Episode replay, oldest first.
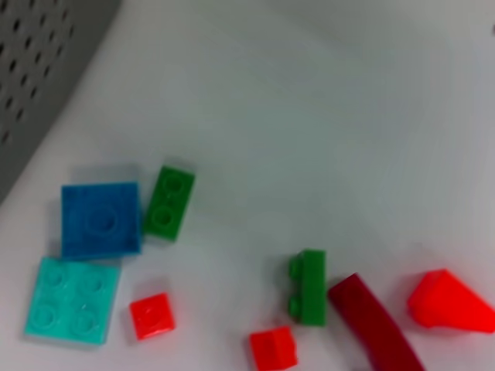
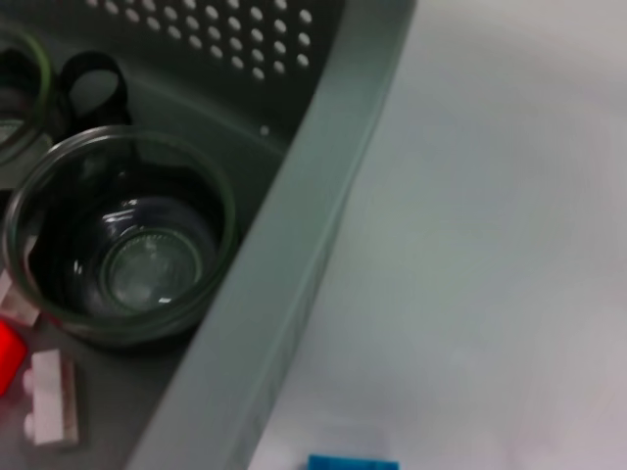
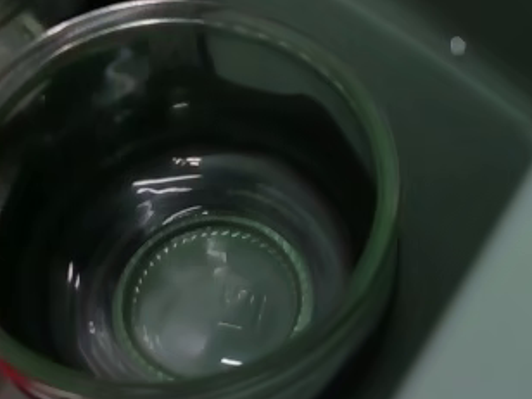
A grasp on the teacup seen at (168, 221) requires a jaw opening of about 0.075 m.
